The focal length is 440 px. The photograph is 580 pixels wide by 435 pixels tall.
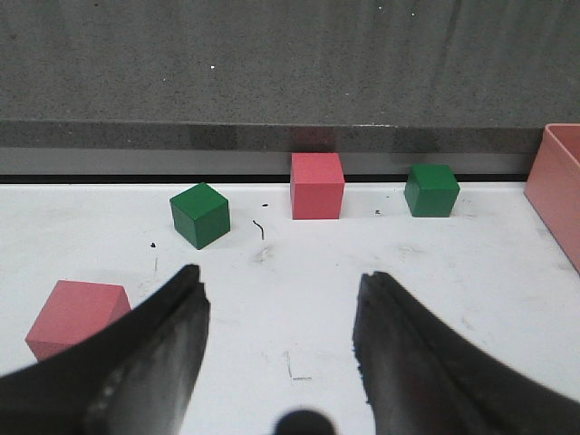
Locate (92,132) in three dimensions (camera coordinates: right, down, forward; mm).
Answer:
(-237, -77, 535)

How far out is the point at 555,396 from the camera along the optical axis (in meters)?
0.07

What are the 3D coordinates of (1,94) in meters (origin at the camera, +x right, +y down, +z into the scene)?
(-0.361, -0.128, 0.558)

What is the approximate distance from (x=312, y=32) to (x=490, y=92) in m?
0.31

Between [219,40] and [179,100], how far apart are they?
7.71 inches

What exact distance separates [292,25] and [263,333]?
556 millimetres

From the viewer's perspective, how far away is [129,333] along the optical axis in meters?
0.08

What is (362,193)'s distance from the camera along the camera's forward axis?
0.59 metres

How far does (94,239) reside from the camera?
51.3cm

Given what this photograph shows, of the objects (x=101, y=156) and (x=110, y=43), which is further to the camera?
(x=110, y=43)

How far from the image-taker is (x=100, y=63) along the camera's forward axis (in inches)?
24.88

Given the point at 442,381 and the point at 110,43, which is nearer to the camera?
the point at 442,381

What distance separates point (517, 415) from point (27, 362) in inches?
17.55

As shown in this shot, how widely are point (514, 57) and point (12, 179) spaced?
764 millimetres

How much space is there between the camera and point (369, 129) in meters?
0.55

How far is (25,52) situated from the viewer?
25.54 inches

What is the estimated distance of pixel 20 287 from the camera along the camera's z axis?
18.03 inches

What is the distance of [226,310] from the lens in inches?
17.71

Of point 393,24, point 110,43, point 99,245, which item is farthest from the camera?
point 393,24

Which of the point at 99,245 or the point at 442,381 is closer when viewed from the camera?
the point at 442,381

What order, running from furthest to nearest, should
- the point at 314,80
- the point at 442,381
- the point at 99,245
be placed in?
1. the point at 314,80
2. the point at 99,245
3. the point at 442,381

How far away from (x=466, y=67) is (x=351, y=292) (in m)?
0.42

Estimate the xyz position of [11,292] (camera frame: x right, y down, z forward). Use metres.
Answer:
(-0.283, 0.096, 0.454)
